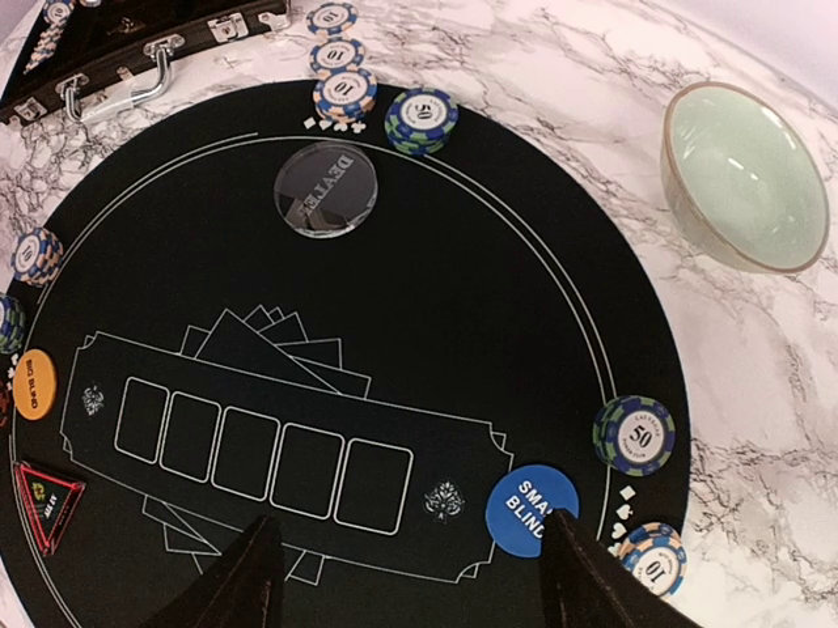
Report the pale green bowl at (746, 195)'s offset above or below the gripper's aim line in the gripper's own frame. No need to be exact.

6 centimeters up

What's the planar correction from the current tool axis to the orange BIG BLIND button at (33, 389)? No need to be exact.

26 centimeters left and 6 centimeters down

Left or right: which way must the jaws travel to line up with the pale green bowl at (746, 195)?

Right

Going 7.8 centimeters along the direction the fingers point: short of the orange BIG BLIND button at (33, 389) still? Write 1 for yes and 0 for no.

1

